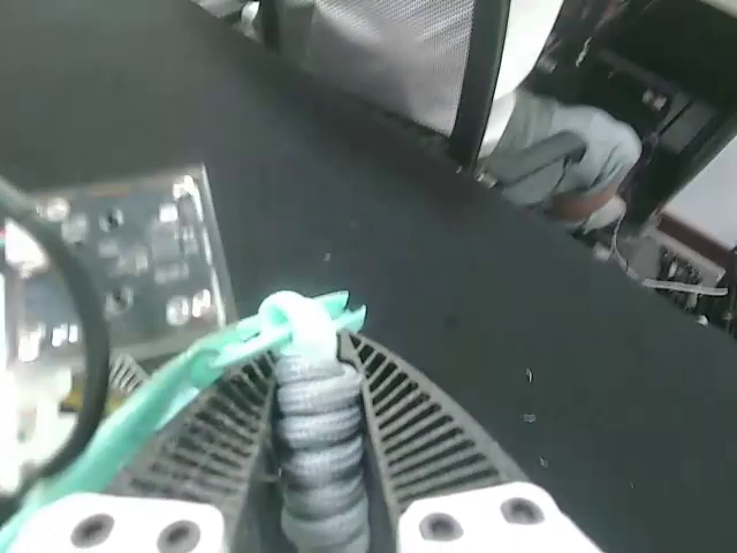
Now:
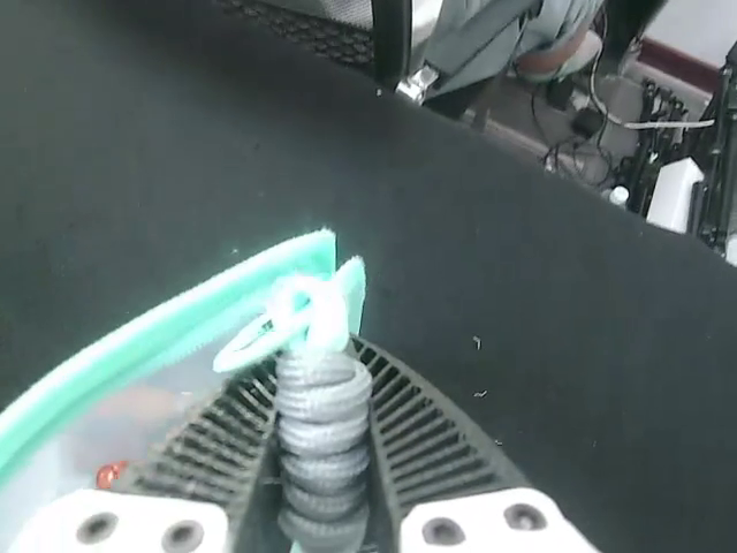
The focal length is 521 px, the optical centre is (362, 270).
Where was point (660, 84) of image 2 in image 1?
[677, 253]
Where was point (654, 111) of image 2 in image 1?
[670, 275]
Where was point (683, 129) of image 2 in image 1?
[697, 294]
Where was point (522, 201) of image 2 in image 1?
[572, 276]
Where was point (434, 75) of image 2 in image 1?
[494, 180]
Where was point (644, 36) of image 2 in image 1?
[664, 209]
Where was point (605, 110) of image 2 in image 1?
[625, 265]
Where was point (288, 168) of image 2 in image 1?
[377, 211]
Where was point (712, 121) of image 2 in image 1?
[726, 291]
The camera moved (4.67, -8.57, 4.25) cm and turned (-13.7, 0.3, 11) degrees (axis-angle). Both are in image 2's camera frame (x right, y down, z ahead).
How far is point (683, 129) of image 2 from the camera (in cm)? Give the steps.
In image 1: (697, 294)
Lens distortion: small
Corrected for the turn = (697, 294) rotated by (13.7, -0.3, -11) degrees = (690, 102)
Shift in y = 102 - 129 = -27 px
Pixels from centre = 102 - 270 = -168 px
Depth = (focal length * move down - pixels from centre * move ahead) / shift = (521 * (-8.57) - (-168) * 4.25) / (-27) = (-4464.97 - (-714)) / (-27) = -3750.97 / (-27) = 138.9 cm
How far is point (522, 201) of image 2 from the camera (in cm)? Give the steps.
In image 1: (572, 276)
Lens distortion: small
Corrected for the turn = (572, 276) rotated by (13.7, -0.3, -11) degrees = (561, 108)
Shift in y = 108 - 201 = -93 px
Pixels from centre = 108 - 270 = -162 px
Depth = (focal length * move down - pixels from centre * move ahead) / shift = (521 * (-8.57) - (-162) * 4.25) / (-93) = (-4464.97 - (-688.5)) / (-93) = -3776.47 / (-93) = 40.6 cm
